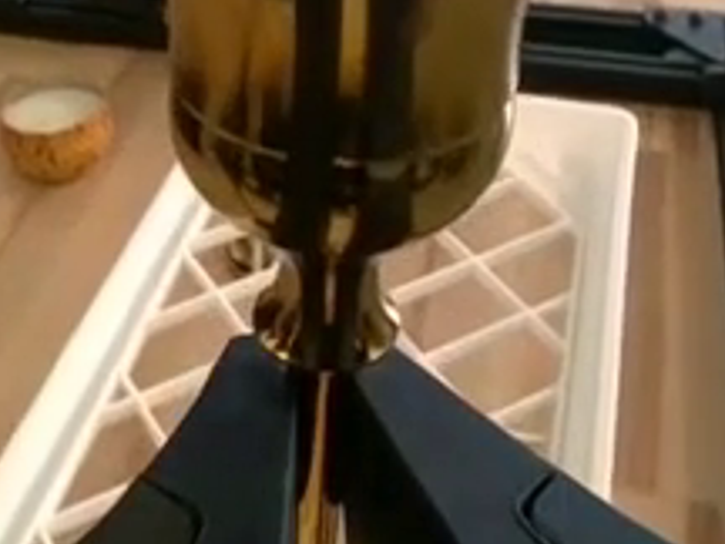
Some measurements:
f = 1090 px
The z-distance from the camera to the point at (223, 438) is 8.2 cm.
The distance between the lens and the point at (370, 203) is 8.6 cm.
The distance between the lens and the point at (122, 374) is 29.1 cm.
